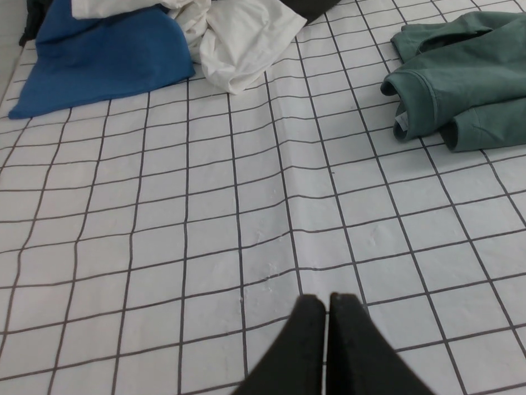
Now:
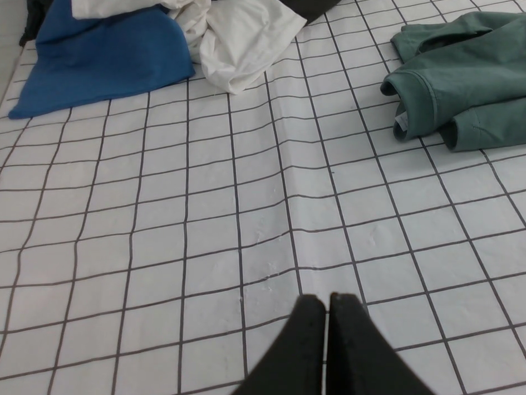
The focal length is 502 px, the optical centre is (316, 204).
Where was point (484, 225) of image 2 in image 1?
[485, 226]
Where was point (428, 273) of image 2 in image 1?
[428, 273]
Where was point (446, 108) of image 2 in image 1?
[447, 108]
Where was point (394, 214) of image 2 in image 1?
[394, 215]
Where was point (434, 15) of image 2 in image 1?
[434, 15]
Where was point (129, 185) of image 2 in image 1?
[129, 185]
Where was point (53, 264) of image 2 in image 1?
[53, 265]
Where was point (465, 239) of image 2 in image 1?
[466, 239]
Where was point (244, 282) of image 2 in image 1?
[244, 283]
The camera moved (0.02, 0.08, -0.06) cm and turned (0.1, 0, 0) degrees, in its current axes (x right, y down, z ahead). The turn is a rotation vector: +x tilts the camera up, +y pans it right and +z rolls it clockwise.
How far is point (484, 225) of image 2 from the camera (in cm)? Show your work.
In image 1: (485, 226)
Lens distortion: small
Corrected for the turn = (485, 226) rotated by (-0.1, 0, 0) degrees = (485, 227)
Shift in y = 227 - 225 = 2 px, too small to triangulate
Estimated depth ~ 41.5 cm
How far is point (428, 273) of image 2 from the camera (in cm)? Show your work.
In image 1: (428, 273)
Lens distortion: small
Corrected for the turn = (428, 273) rotated by (-0.1, 0, 0) degrees = (428, 274)
Shift in y = 274 - 273 = 1 px, too small to triangulate
Estimated depth ~ 39.1 cm
